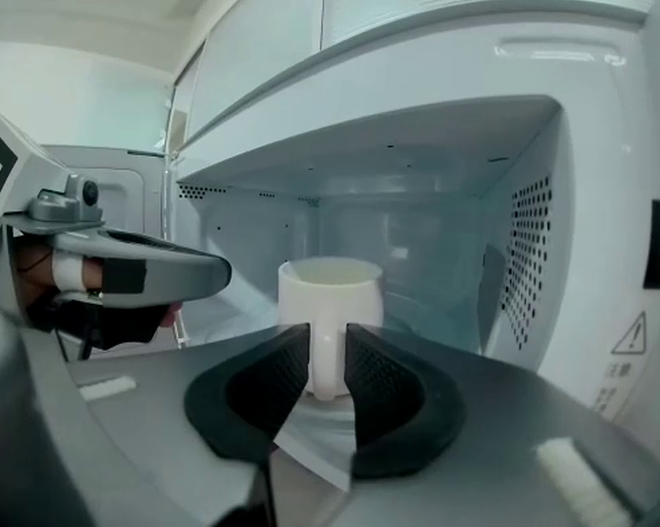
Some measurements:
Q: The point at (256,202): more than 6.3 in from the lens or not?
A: yes
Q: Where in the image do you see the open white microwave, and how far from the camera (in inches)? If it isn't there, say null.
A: (441,91), 2.0 in
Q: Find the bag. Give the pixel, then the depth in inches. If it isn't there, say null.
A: null
